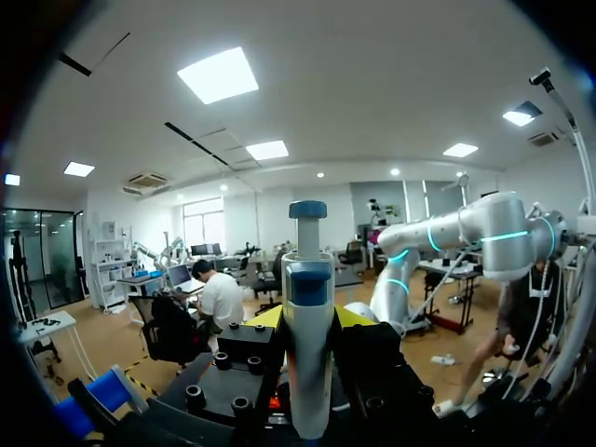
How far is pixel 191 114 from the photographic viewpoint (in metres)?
1.599

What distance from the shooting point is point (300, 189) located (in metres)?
5.316

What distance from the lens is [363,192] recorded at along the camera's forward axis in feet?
17.447

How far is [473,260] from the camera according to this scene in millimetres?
2307

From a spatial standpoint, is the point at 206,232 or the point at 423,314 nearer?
the point at 423,314

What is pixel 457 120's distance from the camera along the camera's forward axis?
185.6cm

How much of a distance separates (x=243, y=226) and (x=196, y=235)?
1609 mm

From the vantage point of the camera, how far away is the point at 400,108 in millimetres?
1888

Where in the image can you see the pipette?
[308,325]

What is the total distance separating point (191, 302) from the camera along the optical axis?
2715mm

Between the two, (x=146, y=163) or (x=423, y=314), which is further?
(x=146, y=163)

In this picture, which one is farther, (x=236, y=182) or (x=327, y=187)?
(x=327, y=187)

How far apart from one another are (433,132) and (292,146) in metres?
2.333

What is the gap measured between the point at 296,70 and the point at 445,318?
3.051 m

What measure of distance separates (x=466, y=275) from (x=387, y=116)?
6.939ft

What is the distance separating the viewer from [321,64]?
1.241 meters

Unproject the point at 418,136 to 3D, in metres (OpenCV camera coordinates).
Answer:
(1.814, -1.584, 2.584)

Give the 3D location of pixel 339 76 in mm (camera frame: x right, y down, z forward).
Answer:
(299, -1471, 1413)
